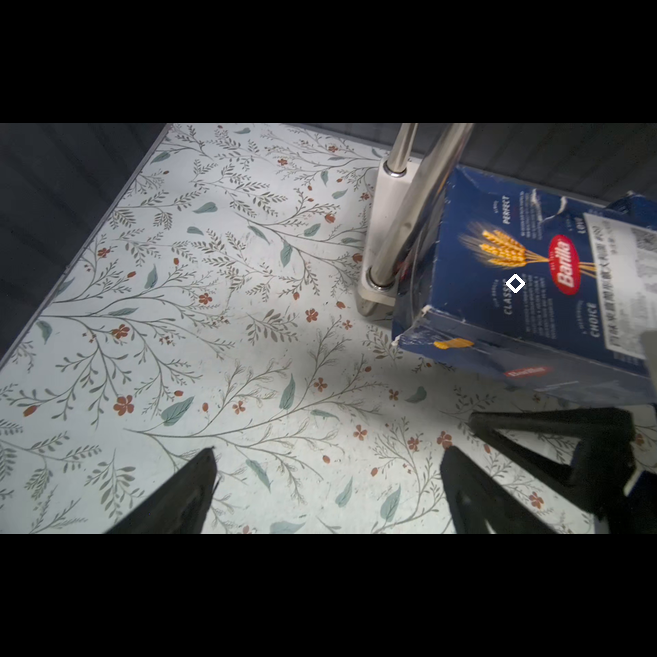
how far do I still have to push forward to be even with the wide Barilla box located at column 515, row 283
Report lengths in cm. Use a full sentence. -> For the fingertips to be even with the wide Barilla box located at column 515, row 283, the arm must advance 9.9 cm.
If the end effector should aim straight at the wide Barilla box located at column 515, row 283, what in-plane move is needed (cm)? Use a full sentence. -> Lining the jaws up with the wide Barilla box located at column 515, row 283 requires a translation of 13.6 cm to the right and 4.0 cm up.
